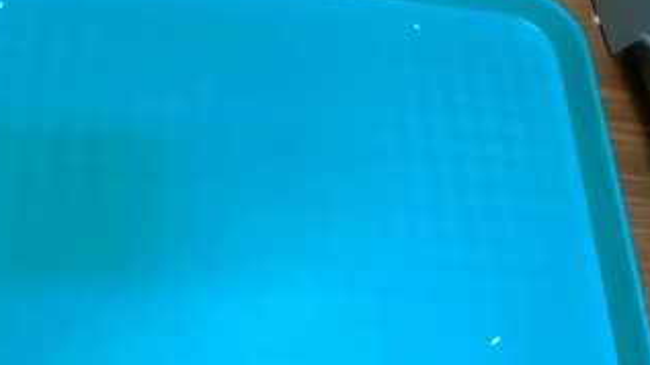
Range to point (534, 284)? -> 0.408m
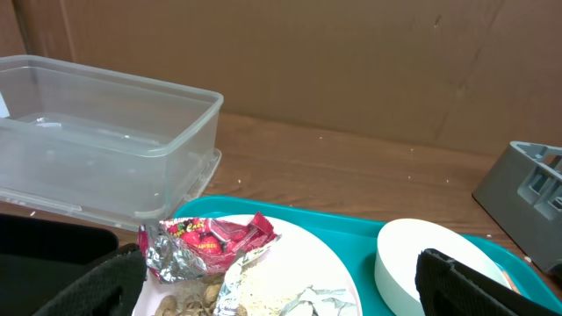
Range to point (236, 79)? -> 0.580m
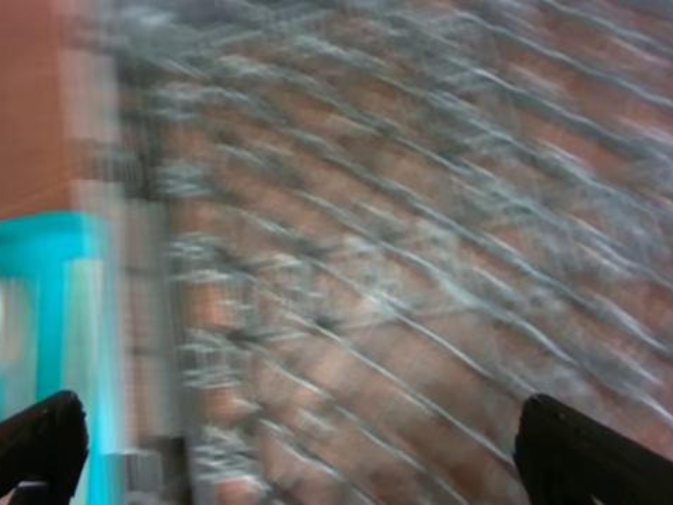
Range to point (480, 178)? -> 0.338m
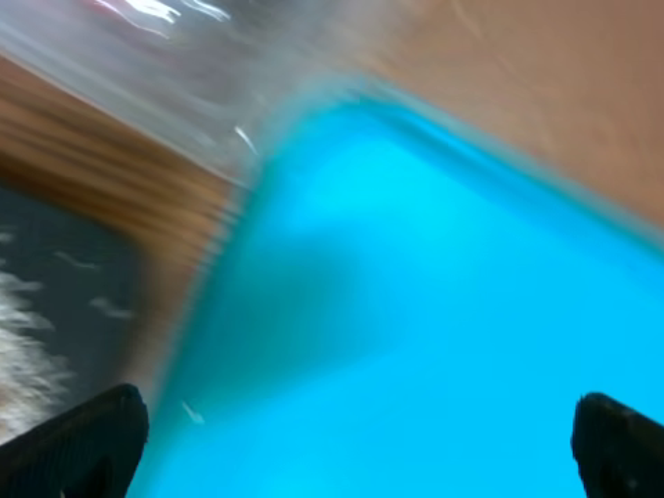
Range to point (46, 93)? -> 0.199m
